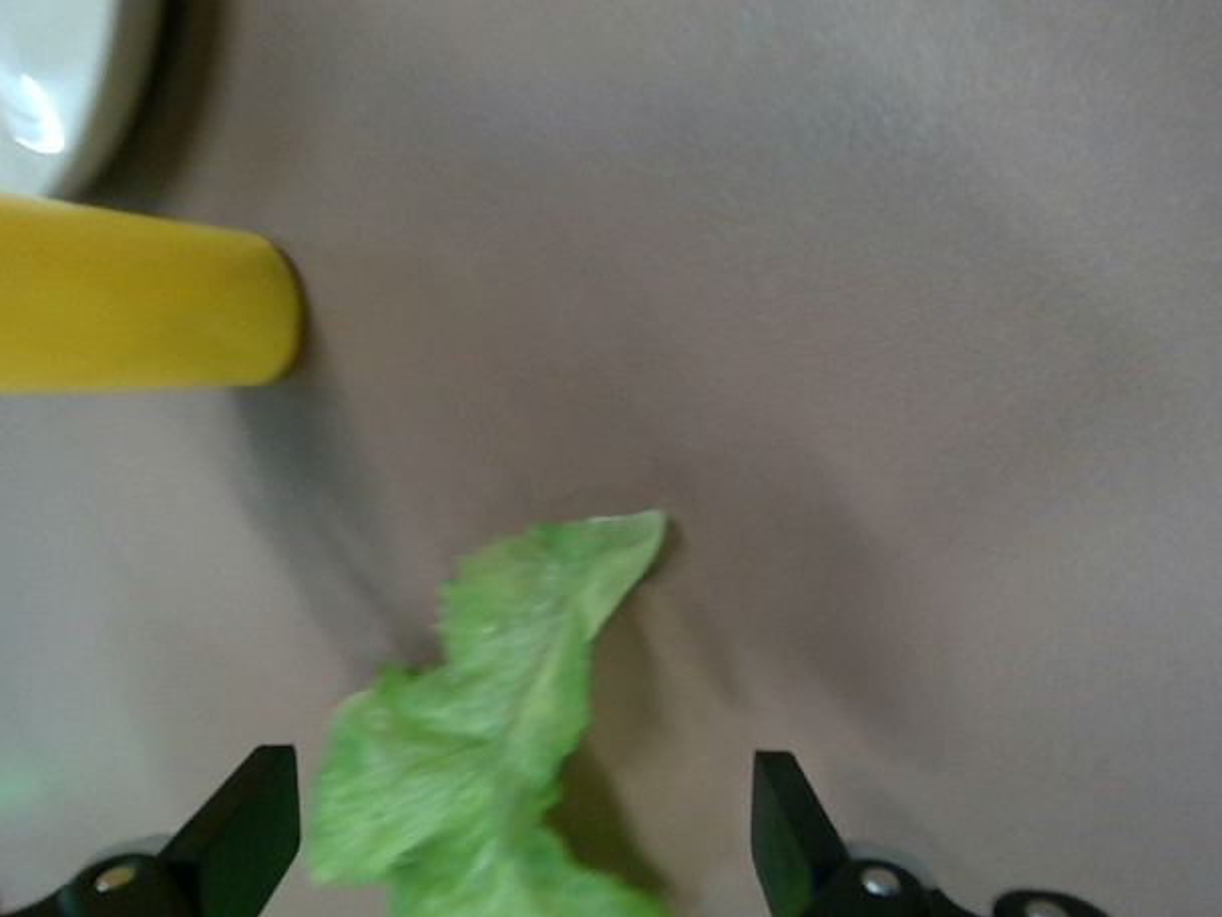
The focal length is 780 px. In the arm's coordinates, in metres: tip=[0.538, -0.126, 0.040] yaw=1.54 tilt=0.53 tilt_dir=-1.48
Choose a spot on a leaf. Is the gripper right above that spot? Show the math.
Leaf: at (439, 789)
Spot straight below the gripper: (628, 689)
Gap right in the picture ~ -0.048 m
Gap up in the picture ~ -0.032 m
Picture right, in the arm's axes = (cos(yaw), sin(yaw)) = (cos(1.54), sin(1.54)) = (0.031, 1.000)
Picture up, in the arm's axes = (-sin(yaw), cos(yaw)) = (-1.000, 0.031)
Move = gap right * picture right + gap up * picture up = -0.048 * (0.031, 1.000) + (-0.032) * (-1.000, 0.031) = (0.031, -0.049) m
New position = tip + move = (0.538, -0.126) + (0.031, -0.049) = (0.569, -0.175) m
Length of the move = sqrt(0.031**2 + (-0.049)**2) = 0.058 m
Lined up (within 0.02 m)? 0.058 >= 0.02, so no
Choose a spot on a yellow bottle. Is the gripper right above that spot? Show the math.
Yellow bottle: at (59, 296)
Spot straight below the gripper: (628, 689)
Gap right in the picture ~ -0.111 m
Gap up in the picture ~ 0.101 m
Picture right, in the arm's axes = (cos(yaw), sin(yaw)) = (cos(1.54), sin(1.54)) = (0.031, 1.000)
Picture up, in the arm's axes = (-sin(yaw), cos(yaw)) = (-1.000, 0.031)
Move = gap right * picture right + gap up * picture up = -0.111 * (0.031, 1.000) + 0.101 * (-1.000, 0.031) = (-0.104, -0.108) m
New position = tip + move = (0.538, -0.126) + (-0.104, -0.108) = (0.434, -0.234) m
Length of the move = sqrt((-0.104)**2 + (-0.108)**2) = 0.150 m
Lined up (within 0.02 m)? 0.150 >= 0.02, so no
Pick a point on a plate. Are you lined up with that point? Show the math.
Plate: at (41, 79)
Spot straight below the gripper: (628, 689)
Gap right in the picture ~ -0.242 m
Gap up in the picture ~ 0.188 m
Picture right, in the arm's axes = (cos(yaw), sin(yaw)) = (cos(1.54), sin(1.54)) = (0.031, 1.000)
Picture up, in the arm's axes = (-sin(yaw), cos(yaw)) = (-1.000, 0.031)
Move = gap right * picture right + gap up * picture up = -0.242 * (0.031, 1.000) + 0.188 * (-1.000, 0.031) = (-0.196, -0.236) m
New position = tip + move = (0.538, -0.126) + (-0.196, -0.236) = (0.342, -0.362) m
Length of the move = sqrt((-0.196)**2 + (-0.236)**2) = 0.307 m
Lined up (within 0.02 m)? 0.307 >= 0.02, so no
